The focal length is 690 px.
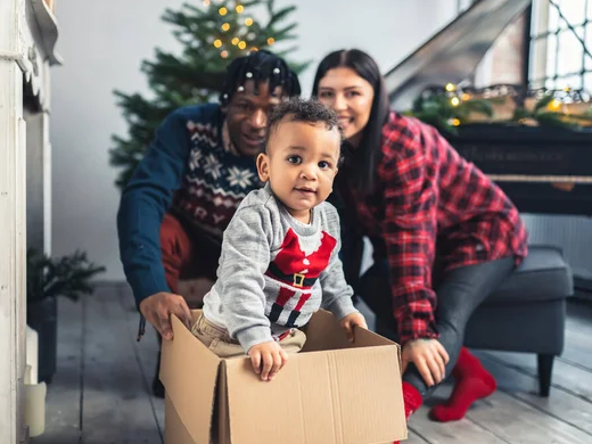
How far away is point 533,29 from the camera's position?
4.37 m

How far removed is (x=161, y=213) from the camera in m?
1.69

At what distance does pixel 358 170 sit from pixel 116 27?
265 cm

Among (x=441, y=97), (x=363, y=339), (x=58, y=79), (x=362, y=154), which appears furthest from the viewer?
(x=58, y=79)

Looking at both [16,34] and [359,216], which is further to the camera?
[359,216]

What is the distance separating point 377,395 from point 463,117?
1.75 meters

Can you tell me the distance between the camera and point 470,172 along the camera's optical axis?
6.46 feet

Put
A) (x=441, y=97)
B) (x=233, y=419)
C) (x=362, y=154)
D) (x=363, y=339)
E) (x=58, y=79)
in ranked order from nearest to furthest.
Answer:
(x=233, y=419) < (x=363, y=339) < (x=362, y=154) < (x=441, y=97) < (x=58, y=79)

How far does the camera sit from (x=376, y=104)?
1.72 m

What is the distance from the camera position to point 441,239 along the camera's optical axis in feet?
6.52

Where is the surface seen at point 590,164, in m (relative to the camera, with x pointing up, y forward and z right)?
(0.21, 2.51, 1.08)

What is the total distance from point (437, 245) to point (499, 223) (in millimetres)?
184

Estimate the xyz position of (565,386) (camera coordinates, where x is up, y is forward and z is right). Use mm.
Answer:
(-504, 2099, 824)

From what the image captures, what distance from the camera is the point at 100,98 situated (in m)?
3.91

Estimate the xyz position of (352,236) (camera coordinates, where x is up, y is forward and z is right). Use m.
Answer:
(-0.04, 2.06, 0.17)

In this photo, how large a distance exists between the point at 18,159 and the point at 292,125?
48 centimetres

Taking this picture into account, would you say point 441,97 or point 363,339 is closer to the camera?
point 363,339

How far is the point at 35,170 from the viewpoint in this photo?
2118 millimetres

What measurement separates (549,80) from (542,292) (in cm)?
264

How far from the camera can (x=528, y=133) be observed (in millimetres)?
2537

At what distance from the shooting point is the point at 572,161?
2.52 m

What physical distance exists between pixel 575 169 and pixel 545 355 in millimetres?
848
